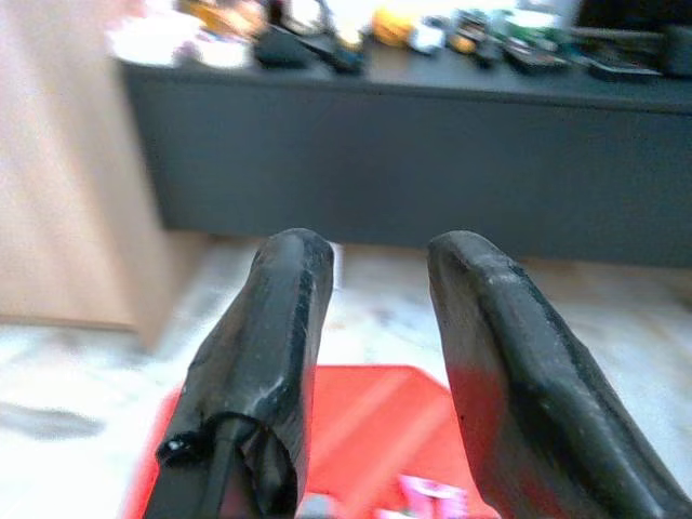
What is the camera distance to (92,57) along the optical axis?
69.5cm

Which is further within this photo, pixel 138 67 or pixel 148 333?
pixel 148 333

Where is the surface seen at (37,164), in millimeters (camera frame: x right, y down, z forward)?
(-476, -133, 680)

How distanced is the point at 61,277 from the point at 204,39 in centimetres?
52.3

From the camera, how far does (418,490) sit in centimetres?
31.8

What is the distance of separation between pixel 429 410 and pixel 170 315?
80.2 centimetres

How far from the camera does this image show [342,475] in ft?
1.072

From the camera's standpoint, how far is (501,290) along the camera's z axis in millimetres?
67

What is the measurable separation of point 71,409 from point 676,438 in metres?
1.185

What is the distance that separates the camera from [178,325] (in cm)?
101.9

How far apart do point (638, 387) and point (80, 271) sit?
1.171 meters

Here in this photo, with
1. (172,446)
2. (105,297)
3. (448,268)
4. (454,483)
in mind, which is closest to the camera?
(172,446)

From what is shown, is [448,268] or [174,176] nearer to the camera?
[448,268]

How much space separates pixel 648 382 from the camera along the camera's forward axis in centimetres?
93.4

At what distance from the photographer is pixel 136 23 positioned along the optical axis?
73.3cm

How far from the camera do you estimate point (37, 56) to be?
589 millimetres

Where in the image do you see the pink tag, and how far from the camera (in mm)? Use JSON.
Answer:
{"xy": [430, 495], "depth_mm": 314}

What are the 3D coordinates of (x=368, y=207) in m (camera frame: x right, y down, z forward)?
(0.055, -0.087, 0.882)
